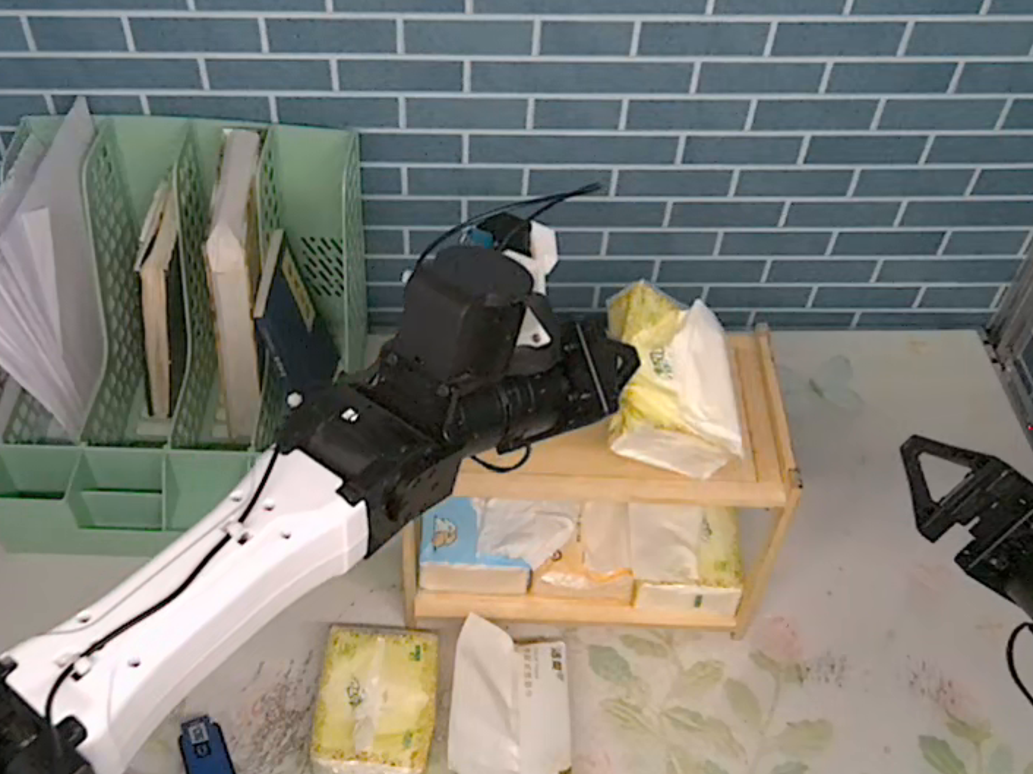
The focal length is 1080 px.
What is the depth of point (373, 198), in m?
1.115
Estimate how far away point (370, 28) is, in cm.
98.2
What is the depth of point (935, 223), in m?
1.169
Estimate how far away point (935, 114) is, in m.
1.054
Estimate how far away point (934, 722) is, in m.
0.949
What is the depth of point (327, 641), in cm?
94.2
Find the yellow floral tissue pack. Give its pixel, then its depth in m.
(378, 703), 0.909 m
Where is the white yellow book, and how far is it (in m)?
(230, 250), 0.928 m
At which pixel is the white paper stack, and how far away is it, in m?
(25, 287), 0.927 m
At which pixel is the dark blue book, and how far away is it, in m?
(281, 327), 1.027 m
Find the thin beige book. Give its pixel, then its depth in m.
(158, 248), 1.009 m
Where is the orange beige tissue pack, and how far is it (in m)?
(569, 571), 0.958 m
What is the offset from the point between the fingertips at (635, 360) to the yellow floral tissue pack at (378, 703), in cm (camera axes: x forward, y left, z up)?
15.0, 19.3, -27.9
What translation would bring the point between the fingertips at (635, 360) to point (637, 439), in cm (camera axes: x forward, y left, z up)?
-2.1, 0.2, -5.6
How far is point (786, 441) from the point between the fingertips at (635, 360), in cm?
17.3
